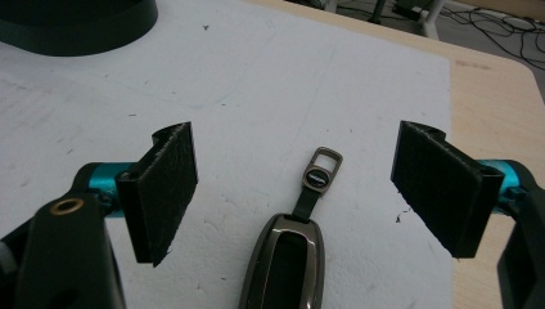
Estimate how far the spot at pixel column 441, row 63 lies from the spot at pixel column 447, row 17 in the physical scene. Answer: approximately 186.6 centimetres
farther from camera: the spot at pixel column 300, row 35 than the spot at pixel column 71, row 22? Answer yes or no. Answer: yes
Along the viewing direction, how far away is the spot at pixel column 206, row 57? Answer: approximately 28.1 centimetres
